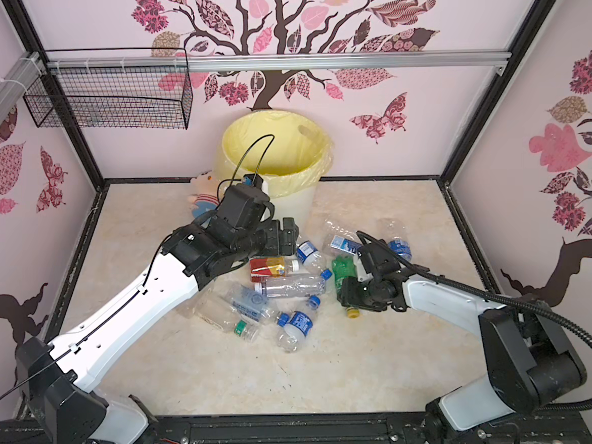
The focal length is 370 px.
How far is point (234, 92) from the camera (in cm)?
104.0
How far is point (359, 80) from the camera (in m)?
1.024
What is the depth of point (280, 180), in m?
0.829
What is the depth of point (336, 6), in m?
0.862
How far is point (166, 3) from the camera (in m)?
0.845
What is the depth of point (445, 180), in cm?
126.1
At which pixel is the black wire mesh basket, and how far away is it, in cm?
(148, 96), 81.0 cm
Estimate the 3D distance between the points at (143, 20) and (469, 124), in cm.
96.6
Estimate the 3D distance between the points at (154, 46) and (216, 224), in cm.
61.3
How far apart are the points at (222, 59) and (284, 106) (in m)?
0.233
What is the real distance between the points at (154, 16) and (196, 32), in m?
0.100
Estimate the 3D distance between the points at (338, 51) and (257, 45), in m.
0.212
